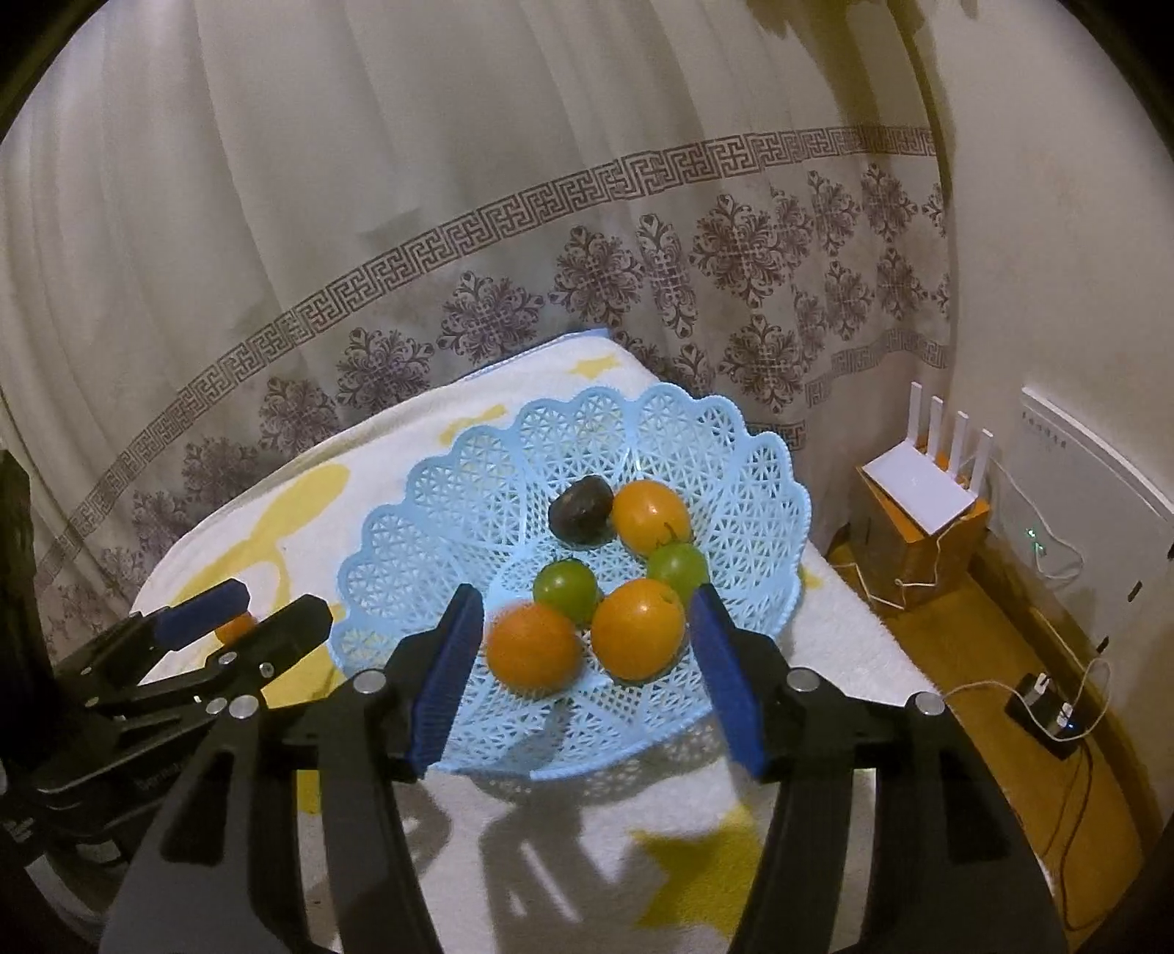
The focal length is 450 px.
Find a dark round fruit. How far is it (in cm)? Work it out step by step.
Pixel: (580, 511)
Edges: (580, 479), (580, 545)
Apparent size = 545 − 479 = 66 px
True size ≈ 3.5 cm
Depth = focal length × true size ÷ apparent size = 450 × 3.5 ÷ 66 = 23.9 cm
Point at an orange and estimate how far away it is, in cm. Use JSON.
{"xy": [637, 627], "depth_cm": 15.8}
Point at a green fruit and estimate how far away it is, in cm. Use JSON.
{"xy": [569, 588], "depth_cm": 19.6}
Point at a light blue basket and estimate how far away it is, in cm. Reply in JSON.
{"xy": [470, 518], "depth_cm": 26.5}
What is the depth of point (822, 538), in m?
0.888
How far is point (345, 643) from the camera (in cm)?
16.8
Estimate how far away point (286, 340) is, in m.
0.486
